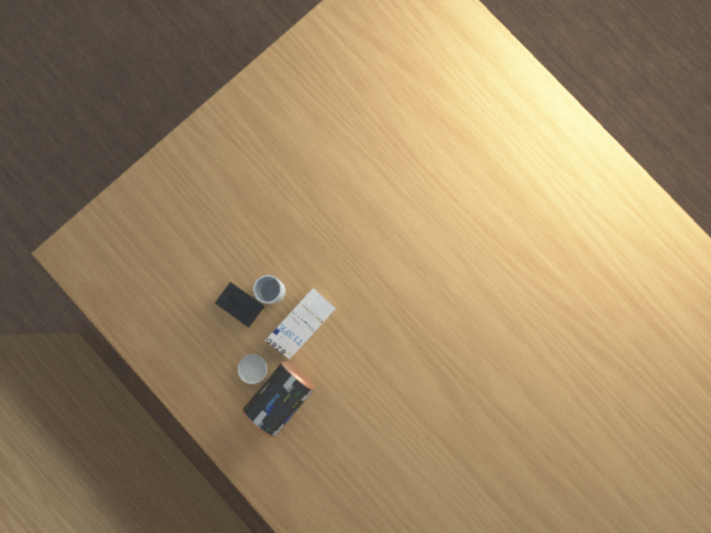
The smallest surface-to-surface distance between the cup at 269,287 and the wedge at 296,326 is 3.1cm.
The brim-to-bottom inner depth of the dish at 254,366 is 0.7cm.
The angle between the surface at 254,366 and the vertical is 90 deg.
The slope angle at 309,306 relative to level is 45 deg.
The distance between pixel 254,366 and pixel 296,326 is 10.7cm.
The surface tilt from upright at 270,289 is 89 deg.
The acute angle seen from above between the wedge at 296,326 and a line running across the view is 48 deg.
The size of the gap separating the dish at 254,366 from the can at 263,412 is 1.5cm.
